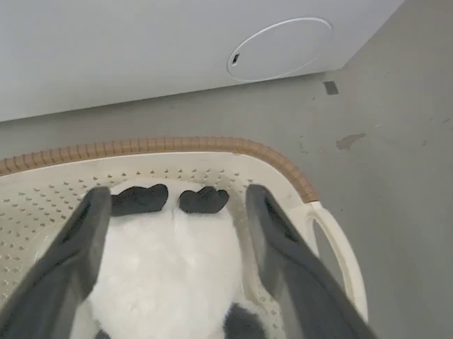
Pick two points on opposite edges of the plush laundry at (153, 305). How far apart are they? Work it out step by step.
True size ≈ 12.8 cm
Endpoints: (94, 322), (242, 281)
Apparent size = √((242 − 94)² + (322 − 281)²) = 154 px
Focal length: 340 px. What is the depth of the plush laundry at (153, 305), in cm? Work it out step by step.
Depth = focal length × true size / apparent size = 340 × 12.8 / 154 = 28.3 cm
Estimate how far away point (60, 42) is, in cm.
28.2
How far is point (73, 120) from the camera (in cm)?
41.9
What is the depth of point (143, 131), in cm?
42.1
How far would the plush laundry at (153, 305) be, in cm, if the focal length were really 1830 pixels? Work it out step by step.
Depth = focal length × true size / apparent size = 1830 × 12.8 / 154 = 152.1 cm
